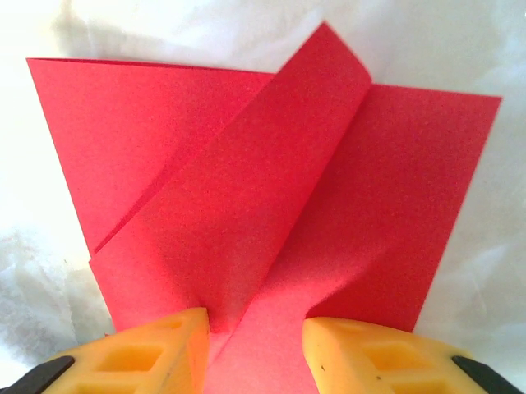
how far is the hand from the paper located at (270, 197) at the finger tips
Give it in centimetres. Distance is 4.3 centimetres.
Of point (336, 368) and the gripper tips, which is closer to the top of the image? The gripper tips are nearer the top of the image than point (336, 368).
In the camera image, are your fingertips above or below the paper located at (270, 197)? The fingertips appear below the paper located at (270, 197) in the camera image.
